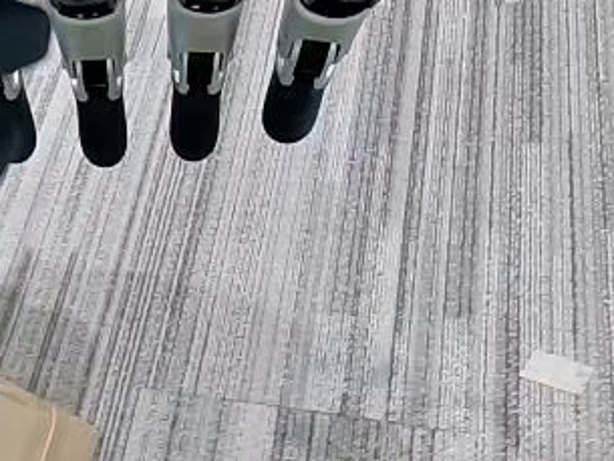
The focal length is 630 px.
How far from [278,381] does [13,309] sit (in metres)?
0.326

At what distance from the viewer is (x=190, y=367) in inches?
24.08

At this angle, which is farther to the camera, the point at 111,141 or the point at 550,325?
the point at 550,325

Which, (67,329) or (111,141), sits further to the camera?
(67,329)

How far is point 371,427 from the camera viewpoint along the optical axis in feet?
1.871

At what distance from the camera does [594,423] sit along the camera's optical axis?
0.557 m

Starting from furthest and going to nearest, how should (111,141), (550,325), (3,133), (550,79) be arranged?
1. (550,79)
2. (550,325)
3. (111,141)
4. (3,133)

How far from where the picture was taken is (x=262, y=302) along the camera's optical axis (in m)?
0.632

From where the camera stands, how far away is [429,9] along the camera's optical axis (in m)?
0.778

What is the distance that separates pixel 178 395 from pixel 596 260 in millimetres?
388

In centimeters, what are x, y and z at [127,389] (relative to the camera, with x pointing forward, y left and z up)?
(61.1, 17.8, -16.0)

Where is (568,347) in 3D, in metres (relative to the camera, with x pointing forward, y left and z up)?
(0.586, -0.210, -0.098)

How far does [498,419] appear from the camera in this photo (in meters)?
0.565

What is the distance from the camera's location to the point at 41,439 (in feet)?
1.594

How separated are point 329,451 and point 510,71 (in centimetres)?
42.6

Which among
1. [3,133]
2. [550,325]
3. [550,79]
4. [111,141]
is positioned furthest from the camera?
[550,79]

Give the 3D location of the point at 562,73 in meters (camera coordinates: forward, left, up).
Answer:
(0.708, -0.243, 0.153)

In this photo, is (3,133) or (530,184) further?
(530,184)

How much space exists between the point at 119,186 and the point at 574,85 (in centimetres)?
48.1

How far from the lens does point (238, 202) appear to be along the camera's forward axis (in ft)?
2.271

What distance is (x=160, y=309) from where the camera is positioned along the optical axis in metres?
0.646

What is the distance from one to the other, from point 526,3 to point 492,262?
1.004 feet

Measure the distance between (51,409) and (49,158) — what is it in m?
0.393
